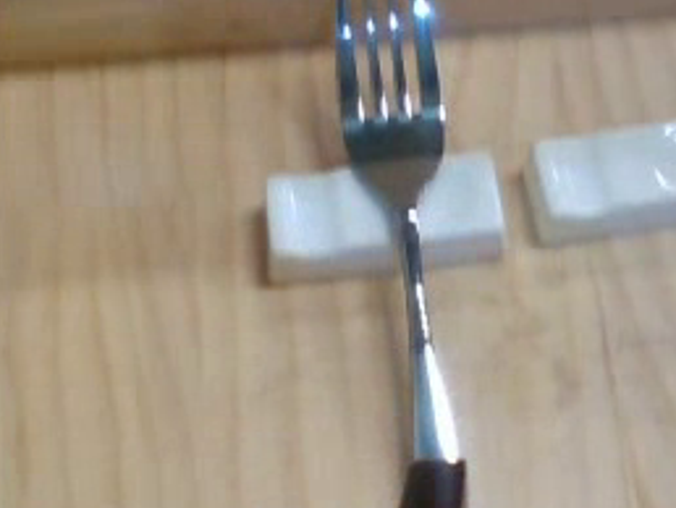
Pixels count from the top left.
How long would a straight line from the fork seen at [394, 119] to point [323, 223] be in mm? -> 41 mm.
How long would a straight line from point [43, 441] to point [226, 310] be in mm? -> 67 mm.
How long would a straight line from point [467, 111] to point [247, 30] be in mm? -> 80 mm.
